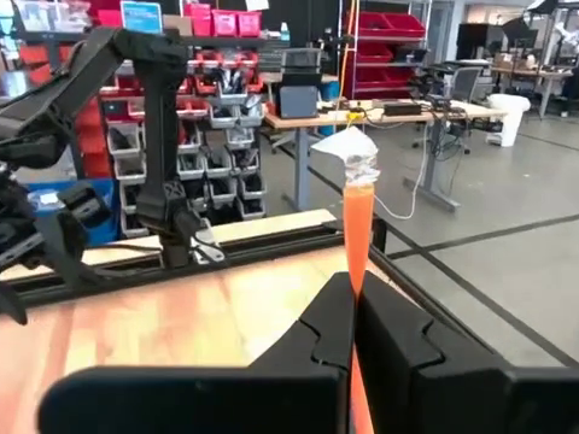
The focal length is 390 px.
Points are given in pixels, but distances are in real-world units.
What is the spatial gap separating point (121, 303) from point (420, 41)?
519.7 centimetres

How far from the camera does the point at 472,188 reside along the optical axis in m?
3.333

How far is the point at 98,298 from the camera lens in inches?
26.71

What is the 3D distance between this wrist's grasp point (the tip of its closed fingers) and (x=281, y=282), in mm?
620

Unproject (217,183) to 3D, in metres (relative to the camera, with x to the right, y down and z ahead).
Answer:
(-0.427, -0.199, 2.375)

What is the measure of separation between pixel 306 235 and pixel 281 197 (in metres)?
2.294

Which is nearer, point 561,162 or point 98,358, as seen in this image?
point 98,358

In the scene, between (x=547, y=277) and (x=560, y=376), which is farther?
(x=547, y=277)

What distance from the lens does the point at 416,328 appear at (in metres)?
0.069

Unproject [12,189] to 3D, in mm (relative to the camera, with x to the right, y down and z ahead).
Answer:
(-274, -27, 401)

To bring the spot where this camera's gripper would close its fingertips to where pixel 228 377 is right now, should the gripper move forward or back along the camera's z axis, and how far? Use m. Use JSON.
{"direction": "back", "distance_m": 0.073}

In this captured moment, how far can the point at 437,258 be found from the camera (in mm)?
2318

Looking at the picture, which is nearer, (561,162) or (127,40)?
(127,40)

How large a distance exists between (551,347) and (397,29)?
13.885ft

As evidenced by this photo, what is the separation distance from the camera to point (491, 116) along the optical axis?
2736 mm

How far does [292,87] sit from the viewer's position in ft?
7.504

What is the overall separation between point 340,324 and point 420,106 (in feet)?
9.319

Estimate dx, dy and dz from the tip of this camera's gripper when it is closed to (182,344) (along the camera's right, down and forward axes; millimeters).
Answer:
(-173, 168, 472)

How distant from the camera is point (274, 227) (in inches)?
35.14

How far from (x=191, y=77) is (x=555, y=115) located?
5743 mm

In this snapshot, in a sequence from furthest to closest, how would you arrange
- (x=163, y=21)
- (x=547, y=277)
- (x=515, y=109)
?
(x=515, y=109), (x=547, y=277), (x=163, y=21)

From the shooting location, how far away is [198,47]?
2.062 meters

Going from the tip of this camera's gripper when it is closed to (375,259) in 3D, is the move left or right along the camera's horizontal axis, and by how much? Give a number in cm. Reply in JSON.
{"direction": "right", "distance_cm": 15.6}

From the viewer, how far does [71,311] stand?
647 millimetres

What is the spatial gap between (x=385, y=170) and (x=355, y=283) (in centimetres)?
378.5

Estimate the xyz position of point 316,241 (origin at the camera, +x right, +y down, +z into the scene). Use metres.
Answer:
(0.058, 0.052, 0.825)

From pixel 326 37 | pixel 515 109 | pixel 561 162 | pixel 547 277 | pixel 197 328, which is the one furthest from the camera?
pixel 326 37
